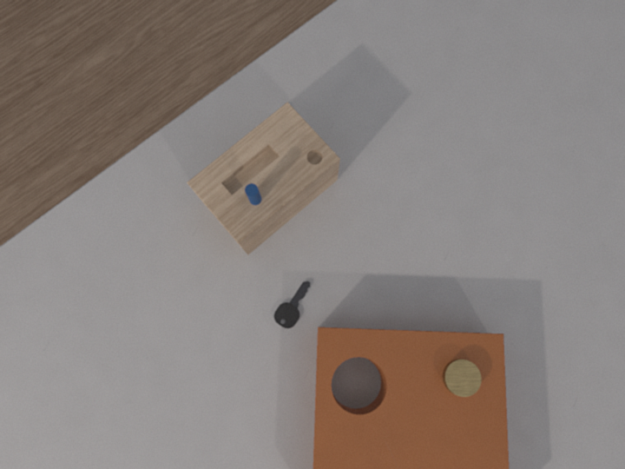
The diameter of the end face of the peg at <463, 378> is 1.0 in.
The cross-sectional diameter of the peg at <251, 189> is 0.4 in.
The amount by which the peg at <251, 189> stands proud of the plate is 1.0 in.
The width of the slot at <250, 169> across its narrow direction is 0.5 in.
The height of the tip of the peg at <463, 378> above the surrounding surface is 0.3 in.
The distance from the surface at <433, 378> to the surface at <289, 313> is 4.9 in.
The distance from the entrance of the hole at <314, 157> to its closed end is 0.2 in.
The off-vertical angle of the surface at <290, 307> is 88 degrees.
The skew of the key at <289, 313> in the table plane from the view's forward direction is 35 degrees.
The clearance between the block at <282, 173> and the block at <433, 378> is 3.3 in.
